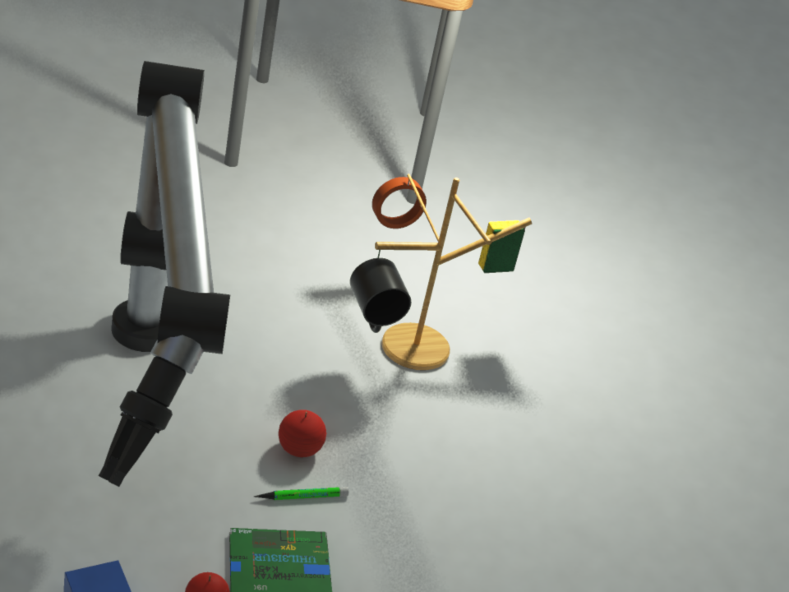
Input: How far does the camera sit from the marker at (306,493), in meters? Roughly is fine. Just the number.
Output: 2.1
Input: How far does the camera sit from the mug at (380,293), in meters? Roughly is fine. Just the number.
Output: 2.3
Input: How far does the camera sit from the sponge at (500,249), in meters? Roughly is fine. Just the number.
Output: 2.3
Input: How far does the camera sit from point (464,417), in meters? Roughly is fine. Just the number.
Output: 2.3
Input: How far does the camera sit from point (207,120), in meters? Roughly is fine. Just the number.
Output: 2.9
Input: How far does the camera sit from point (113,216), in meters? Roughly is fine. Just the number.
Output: 2.6
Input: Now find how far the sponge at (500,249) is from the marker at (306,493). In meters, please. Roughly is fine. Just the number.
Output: 0.6
